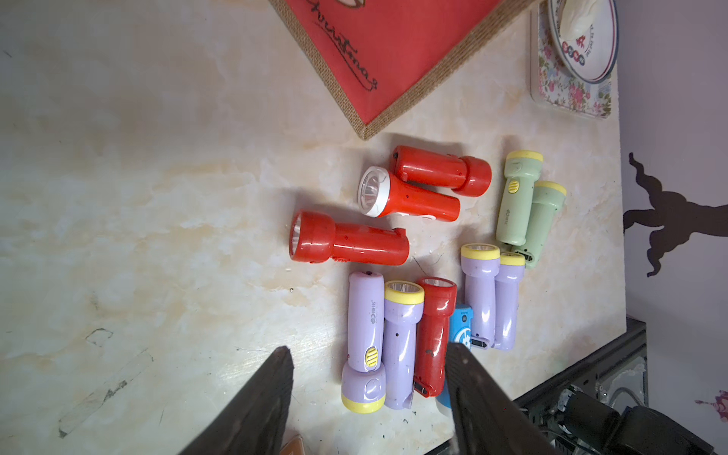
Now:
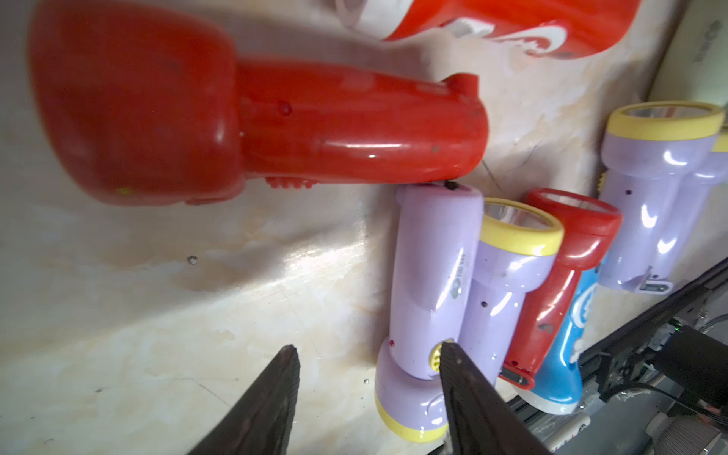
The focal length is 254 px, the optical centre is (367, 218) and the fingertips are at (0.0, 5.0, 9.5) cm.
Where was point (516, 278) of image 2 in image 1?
[406, 317]
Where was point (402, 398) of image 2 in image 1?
[353, 384]
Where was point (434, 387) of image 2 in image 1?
[369, 375]
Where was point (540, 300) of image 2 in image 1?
[431, 337]
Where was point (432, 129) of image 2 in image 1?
[387, 245]
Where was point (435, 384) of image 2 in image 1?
[370, 374]
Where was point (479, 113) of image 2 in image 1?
[405, 241]
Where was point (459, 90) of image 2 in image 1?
[398, 233]
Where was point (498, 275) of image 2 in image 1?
[399, 316]
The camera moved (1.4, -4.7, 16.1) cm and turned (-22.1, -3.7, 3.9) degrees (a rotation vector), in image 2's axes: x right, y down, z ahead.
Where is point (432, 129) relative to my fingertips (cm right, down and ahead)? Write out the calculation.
Match in image 1: (387, 245)
Lens distortion: small, but non-square pixels can throw off triangulation
Depth ~ 8.4 cm
Right of the camera ~ 2.2 cm
Down from the camera ~ -2.8 cm
Offset = (right, down, depth) - fingertips = (2.2, -2.8, 8.4) - (0.0, 5.0, 9.5) = (2.2, -7.8, -1.1) cm
Between the fingers? no
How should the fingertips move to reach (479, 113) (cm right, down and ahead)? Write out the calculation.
Match in image 1: (405, 241)
Lens distortion: small
Without the rotation = (405, 241) rotated by (22.1, 3.7, -3.9) degrees = (422, 137)
Disparity in x = 422 - 479 = -57 px
Pixels from centre = 422 - 367 = 55 px
Depth = (focal length * move right - pixels from centre * move ahead) / disparity = (254 * 1.4 - 55 * 16.1) / (-57) = (355.6 - 885.5) / (-57) = -529.9 / (-57) = 9.3 cm
Right of the camera ~ 4.1 cm
Down from the camera ~ -3.6 cm
Offset = (right, down, depth) - fingertips = (4.1, -3.6, 9.3) - (0.0, 5.0, 9.5) = (4.1, -8.6, -0.2) cm
Between the fingers? no
